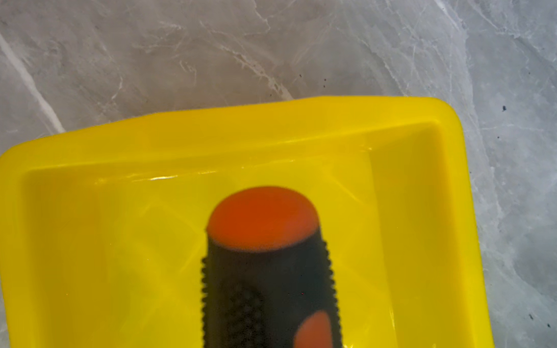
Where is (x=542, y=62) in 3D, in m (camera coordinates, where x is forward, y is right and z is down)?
(0.245, 0.190, -0.075)

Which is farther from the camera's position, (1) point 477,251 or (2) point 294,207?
(1) point 477,251

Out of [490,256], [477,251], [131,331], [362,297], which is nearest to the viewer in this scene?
[477,251]

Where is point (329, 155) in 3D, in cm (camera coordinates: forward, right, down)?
(20.9, 3.1, -1.1)

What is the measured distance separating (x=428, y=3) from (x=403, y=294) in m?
0.18

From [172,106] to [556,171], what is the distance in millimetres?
264

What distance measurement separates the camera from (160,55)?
0.667ft

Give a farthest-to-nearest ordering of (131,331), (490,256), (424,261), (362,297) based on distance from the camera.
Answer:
1. (490,256)
2. (362,297)
3. (131,331)
4. (424,261)

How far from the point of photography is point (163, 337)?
18.9 centimetres

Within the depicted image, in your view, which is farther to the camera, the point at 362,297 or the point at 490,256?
the point at 490,256

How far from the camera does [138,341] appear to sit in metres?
0.19

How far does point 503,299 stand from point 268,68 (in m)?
0.21

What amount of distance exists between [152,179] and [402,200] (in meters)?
0.14

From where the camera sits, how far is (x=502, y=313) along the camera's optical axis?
0.23 m

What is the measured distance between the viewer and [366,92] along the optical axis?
0.22 metres

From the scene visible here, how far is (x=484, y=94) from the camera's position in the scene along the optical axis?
0.24 m

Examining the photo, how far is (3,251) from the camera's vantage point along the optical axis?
0.12 metres

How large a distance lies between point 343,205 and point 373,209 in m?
0.02

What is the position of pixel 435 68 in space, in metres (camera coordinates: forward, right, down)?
(0.231, 0.106, -0.067)

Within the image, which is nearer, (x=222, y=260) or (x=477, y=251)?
(x=222, y=260)

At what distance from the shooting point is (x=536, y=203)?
23.6 cm

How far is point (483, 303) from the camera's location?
0.14 m

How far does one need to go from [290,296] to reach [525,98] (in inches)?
10.15
